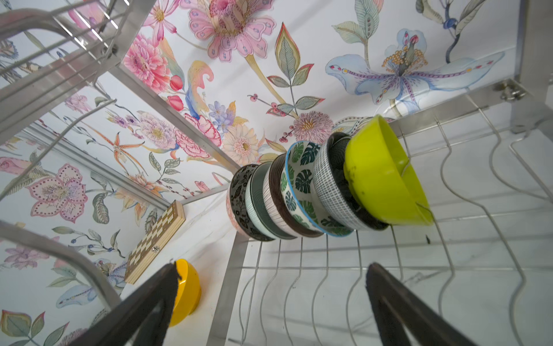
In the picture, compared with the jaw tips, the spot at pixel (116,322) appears lower.
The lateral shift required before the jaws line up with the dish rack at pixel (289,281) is 3 cm to the right.
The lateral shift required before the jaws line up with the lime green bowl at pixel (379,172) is 10 cm to the right.
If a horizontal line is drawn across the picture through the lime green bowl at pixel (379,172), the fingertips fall below it.
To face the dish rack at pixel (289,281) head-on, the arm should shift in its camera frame down.
